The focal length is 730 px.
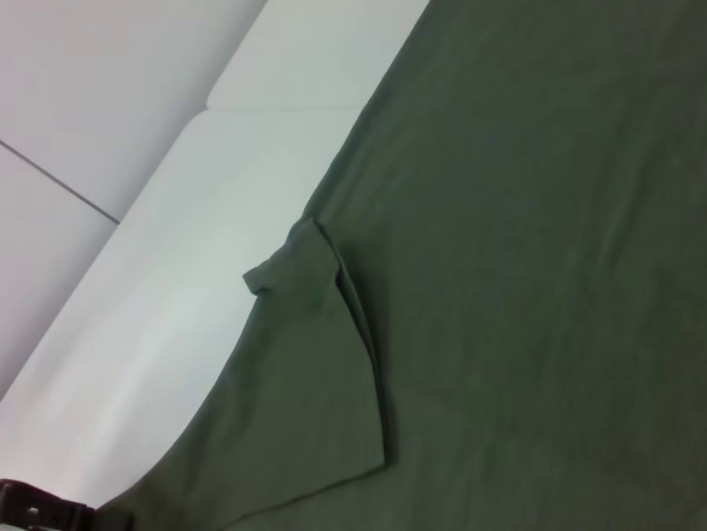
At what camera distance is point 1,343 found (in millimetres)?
770

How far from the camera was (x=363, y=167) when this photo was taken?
548mm

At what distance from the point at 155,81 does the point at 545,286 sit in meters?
0.577

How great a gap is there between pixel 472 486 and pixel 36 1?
0.633m

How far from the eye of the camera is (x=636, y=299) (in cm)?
34.4

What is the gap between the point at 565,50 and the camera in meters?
0.472

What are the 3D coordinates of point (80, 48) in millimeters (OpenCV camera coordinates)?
(-277, -220, 756)

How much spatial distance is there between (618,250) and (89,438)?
44.2 cm

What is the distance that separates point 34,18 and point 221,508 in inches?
20.77

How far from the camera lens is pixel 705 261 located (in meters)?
0.333

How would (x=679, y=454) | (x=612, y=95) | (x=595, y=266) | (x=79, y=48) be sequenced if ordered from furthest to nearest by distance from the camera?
(x=79, y=48) → (x=612, y=95) → (x=595, y=266) → (x=679, y=454)

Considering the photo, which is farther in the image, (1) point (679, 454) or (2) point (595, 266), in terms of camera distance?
(2) point (595, 266)

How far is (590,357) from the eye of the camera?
0.344m

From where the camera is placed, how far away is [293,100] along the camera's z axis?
68.8 centimetres

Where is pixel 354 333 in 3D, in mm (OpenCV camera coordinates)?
(0, 42, 449)

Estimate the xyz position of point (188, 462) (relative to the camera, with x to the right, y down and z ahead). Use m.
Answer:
(-0.109, 0.130, 0.487)

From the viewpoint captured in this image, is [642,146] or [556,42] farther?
[556,42]

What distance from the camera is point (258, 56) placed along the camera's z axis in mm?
796

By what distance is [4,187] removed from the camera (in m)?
0.741

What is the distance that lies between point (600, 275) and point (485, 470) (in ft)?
0.365

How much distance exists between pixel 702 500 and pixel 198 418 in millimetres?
330

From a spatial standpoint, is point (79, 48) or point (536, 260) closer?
point (536, 260)

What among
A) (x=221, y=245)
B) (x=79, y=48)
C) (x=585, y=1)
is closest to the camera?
(x=585, y=1)
